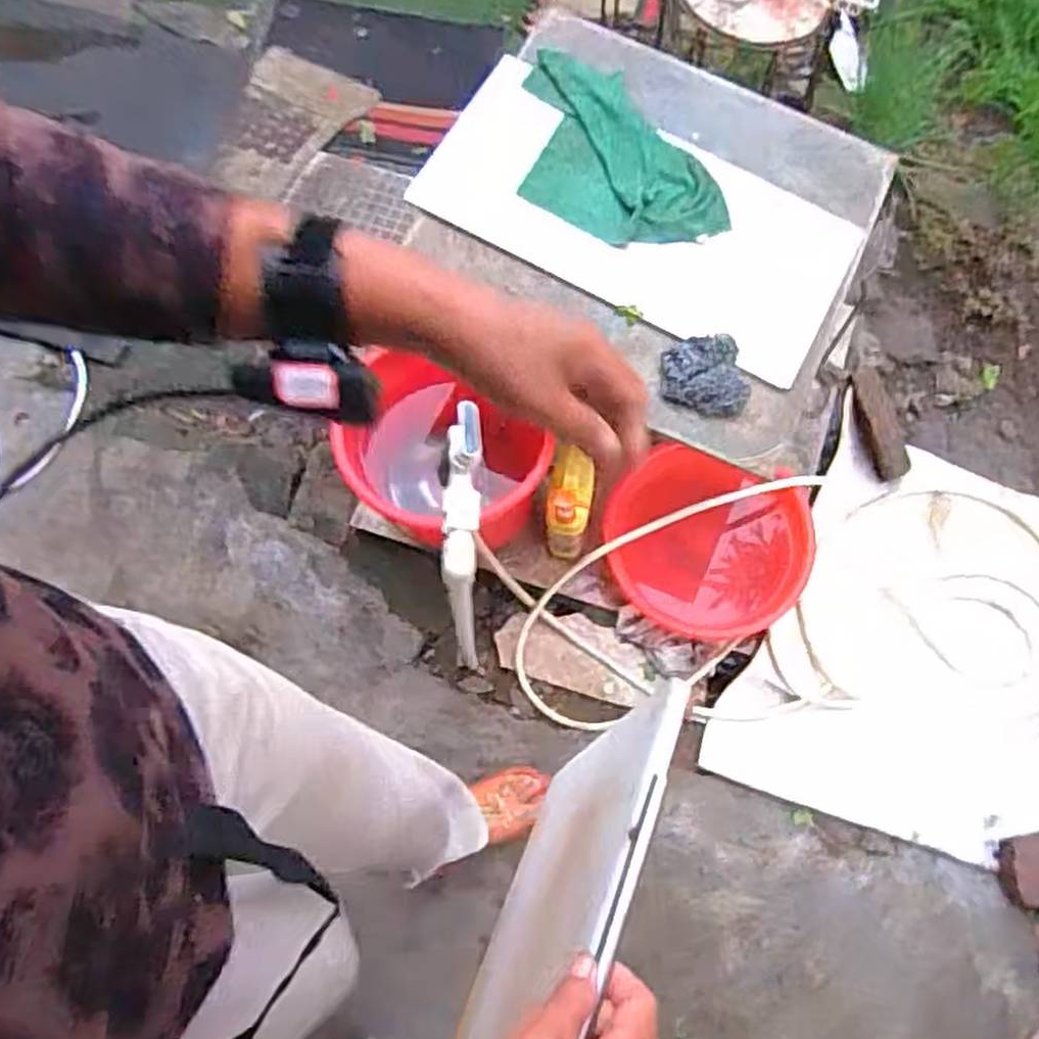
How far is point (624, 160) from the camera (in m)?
1.076
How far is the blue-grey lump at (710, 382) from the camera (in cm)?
101.9
